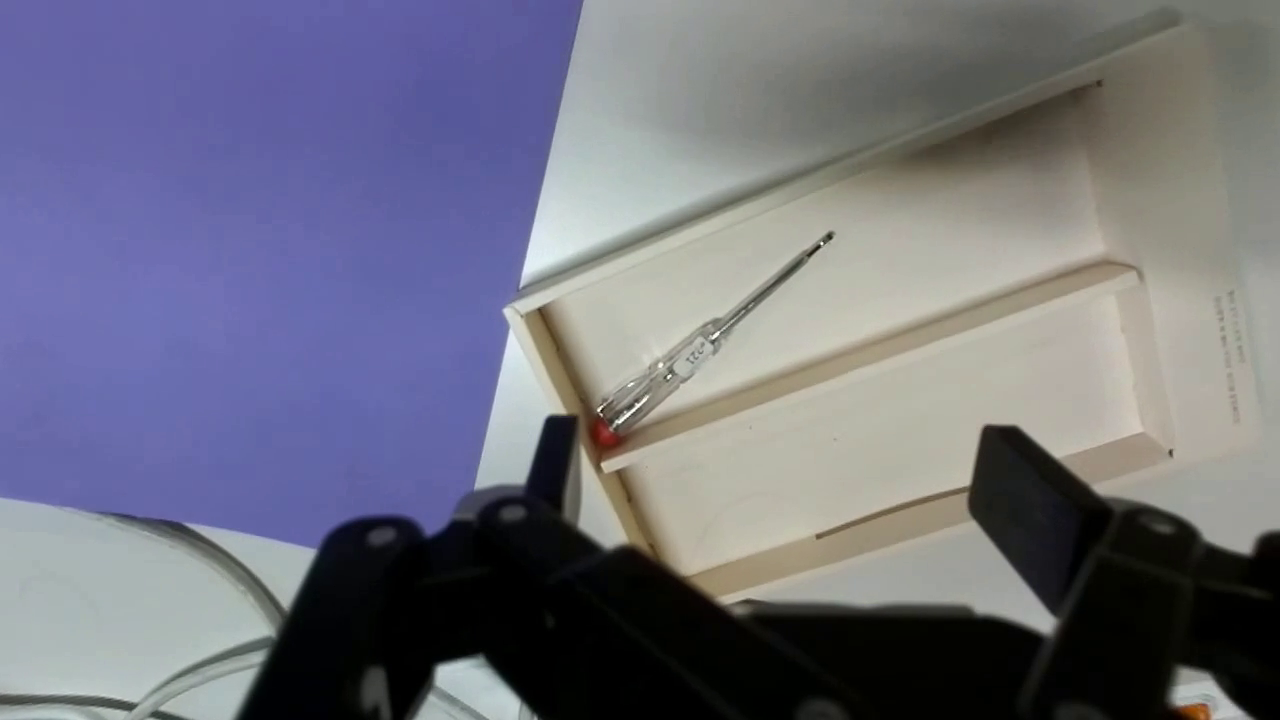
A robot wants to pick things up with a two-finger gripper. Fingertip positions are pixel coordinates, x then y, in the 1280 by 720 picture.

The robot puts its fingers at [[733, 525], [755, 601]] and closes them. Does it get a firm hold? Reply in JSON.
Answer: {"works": false, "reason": "off_balance"}

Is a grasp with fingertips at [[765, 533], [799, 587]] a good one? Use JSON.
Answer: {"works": true}

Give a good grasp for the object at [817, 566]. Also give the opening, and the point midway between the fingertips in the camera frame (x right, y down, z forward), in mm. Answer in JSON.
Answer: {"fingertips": [[834, 499], [855, 578]], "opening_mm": 49, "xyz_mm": [103, 90, 376]}

